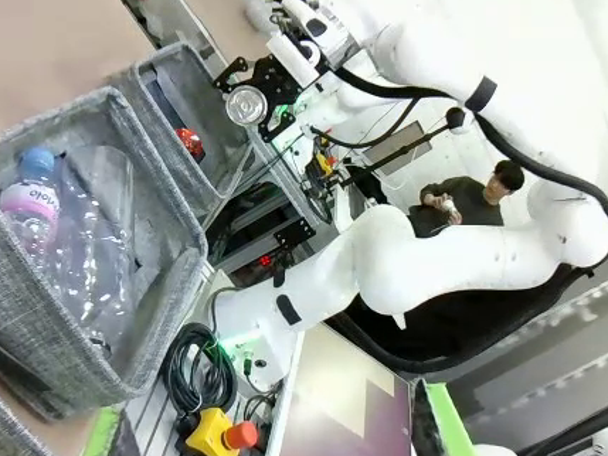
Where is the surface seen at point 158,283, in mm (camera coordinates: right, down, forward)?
(-159, 60, 545)

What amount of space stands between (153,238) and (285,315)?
0.360m

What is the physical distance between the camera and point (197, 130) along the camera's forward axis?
0.895m

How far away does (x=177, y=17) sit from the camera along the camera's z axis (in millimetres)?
1593

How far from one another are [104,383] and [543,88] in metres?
3.763

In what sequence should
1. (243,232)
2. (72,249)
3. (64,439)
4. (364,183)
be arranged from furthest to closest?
(364,183), (243,232), (72,249), (64,439)

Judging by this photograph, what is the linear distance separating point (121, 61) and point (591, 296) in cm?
368.4

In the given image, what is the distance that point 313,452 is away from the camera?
2.876 ft

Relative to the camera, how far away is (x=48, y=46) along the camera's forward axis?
2.020ft

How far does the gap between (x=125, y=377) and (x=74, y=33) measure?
559 millimetres

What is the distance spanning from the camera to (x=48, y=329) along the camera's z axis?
0.316 metres

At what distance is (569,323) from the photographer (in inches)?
131.85

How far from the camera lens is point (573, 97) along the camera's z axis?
3365 millimetres

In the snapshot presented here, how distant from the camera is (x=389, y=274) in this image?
0.786 m

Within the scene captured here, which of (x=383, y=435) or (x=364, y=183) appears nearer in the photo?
(x=383, y=435)

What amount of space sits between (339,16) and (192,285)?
16.68 inches

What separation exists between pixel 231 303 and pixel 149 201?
15.12 inches

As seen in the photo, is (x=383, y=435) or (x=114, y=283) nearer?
(x=114, y=283)

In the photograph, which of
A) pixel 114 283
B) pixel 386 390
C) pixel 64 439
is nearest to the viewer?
pixel 64 439

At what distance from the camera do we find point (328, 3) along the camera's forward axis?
67.6 centimetres

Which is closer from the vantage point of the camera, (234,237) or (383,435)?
(383,435)

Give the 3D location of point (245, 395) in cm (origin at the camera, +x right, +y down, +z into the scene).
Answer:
(-10.3, 30.3, 89.3)

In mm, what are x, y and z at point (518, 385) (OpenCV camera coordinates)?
(1469, 1035, 3173)
